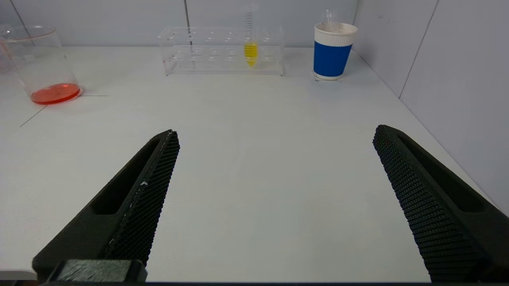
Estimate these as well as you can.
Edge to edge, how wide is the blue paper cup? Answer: The blue paper cup: about 6.3 cm.
